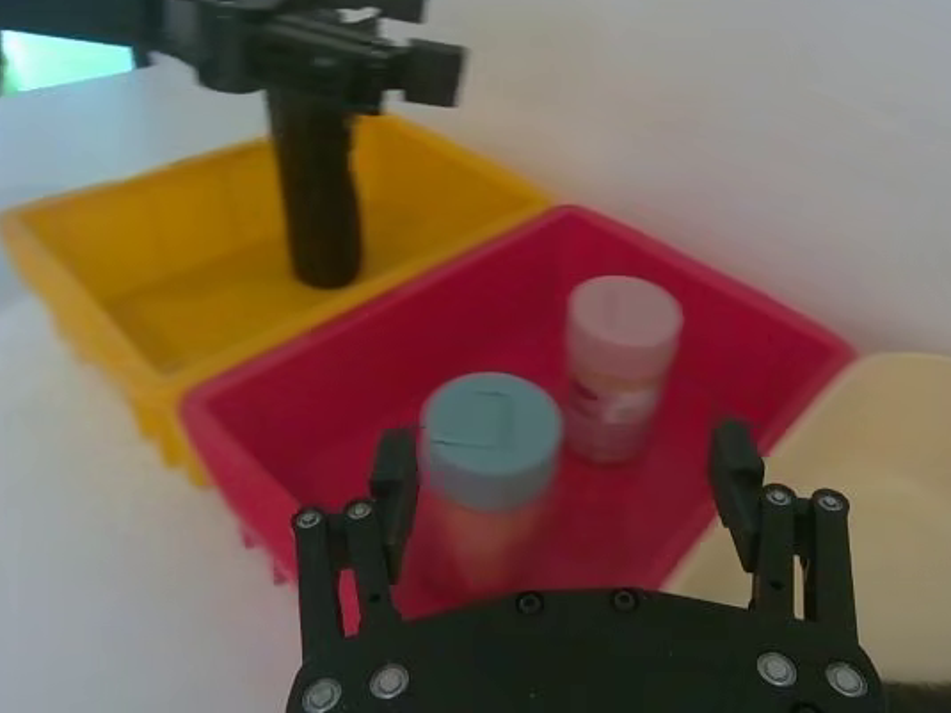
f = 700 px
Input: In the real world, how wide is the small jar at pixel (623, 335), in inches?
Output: 1.7 in
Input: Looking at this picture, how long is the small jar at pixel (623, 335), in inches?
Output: 3.5 in
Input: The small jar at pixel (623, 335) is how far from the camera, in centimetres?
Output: 29.8 cm
